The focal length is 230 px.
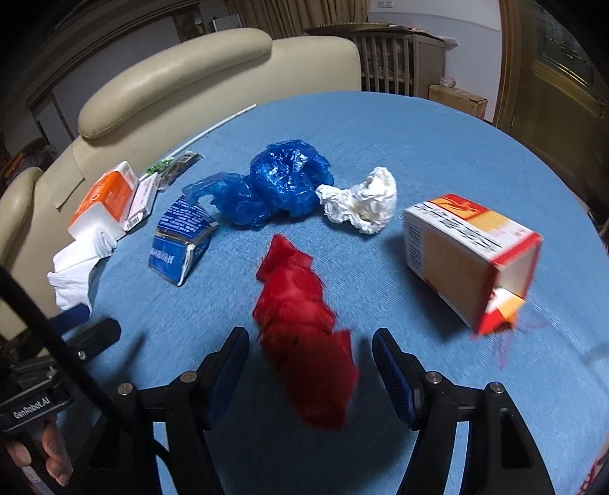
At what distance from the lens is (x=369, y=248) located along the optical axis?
0.176m

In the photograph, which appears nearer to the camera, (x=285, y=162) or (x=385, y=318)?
(x=385, y=318)

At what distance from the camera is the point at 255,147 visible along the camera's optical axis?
31.3 centimetres

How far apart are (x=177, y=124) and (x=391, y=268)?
0.550 m

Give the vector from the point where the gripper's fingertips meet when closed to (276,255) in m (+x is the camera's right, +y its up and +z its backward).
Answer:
(-0.021, 0.045, -0.020)

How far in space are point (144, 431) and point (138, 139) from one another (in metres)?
0.564

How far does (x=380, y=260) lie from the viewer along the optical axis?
0.169 meters

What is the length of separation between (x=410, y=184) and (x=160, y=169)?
16.00 inches

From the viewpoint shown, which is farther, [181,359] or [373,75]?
[373,75]

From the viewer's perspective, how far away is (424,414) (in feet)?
0.199

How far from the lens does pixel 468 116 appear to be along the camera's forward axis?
33.0cm

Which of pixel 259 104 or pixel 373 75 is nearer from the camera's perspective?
pixel 259 104

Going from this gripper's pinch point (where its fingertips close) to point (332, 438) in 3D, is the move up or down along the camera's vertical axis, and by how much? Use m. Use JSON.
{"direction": "down", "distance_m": 0.059}

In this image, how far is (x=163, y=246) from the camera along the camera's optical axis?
7.51 inches

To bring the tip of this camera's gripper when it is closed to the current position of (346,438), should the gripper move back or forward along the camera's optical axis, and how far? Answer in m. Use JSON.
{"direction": "back", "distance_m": 0.024}

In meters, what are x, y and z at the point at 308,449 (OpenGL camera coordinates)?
(0.000, -0.103, -0.104)

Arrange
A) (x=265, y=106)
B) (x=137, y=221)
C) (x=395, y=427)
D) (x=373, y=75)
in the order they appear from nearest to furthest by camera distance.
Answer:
(x=395, y=427)
(x=137, y=221)
(x=265, y=106)
(x=373, y=75)

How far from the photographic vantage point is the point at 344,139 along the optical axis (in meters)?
0.286

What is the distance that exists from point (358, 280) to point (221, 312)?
0.103 meters

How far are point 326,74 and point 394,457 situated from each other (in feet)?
2.745

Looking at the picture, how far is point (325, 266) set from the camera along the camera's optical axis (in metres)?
0.173

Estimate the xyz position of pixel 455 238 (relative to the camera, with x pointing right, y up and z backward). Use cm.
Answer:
(7.2, 1.5, -9.9)

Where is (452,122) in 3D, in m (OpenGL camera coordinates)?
(0.270, 0.274, -0.311)

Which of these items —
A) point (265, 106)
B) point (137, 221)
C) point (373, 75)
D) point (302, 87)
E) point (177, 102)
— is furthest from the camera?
point (373, 75)

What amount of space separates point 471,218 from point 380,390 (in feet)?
0.366

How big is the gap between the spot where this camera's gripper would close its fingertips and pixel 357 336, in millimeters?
32

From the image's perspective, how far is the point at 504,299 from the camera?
10.0 cm
